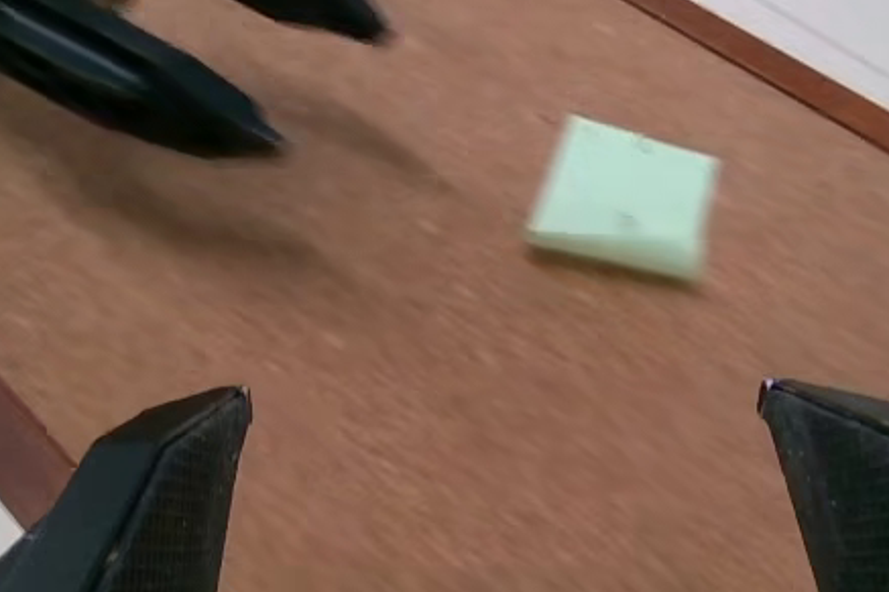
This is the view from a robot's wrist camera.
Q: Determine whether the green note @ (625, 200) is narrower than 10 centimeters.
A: yes
